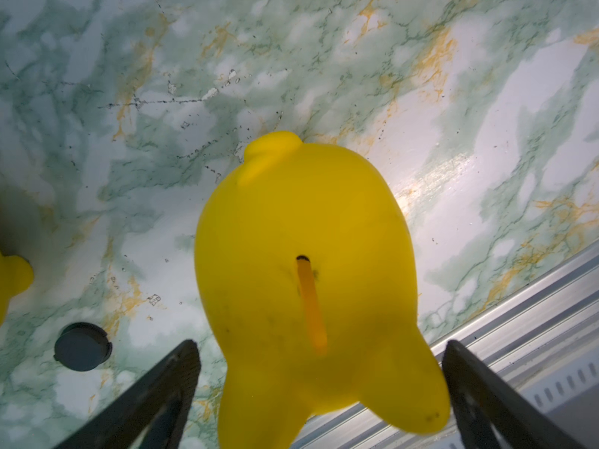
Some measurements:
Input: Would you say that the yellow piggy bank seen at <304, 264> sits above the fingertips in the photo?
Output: Yes.
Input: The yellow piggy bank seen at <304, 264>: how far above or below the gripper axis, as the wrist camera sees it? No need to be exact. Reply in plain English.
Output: 3 cm up relative to the gripper axis.
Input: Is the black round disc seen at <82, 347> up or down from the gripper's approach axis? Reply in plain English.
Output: The gripper should go down.
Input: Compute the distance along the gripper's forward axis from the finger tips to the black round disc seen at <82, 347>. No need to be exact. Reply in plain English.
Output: Roughly 6 cm ahead of the tips.
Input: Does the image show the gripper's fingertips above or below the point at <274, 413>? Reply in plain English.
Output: In the image, the gripper's fingertips are above the point at <274, 413>.
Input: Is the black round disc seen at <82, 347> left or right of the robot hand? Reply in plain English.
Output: From what I can see, left.
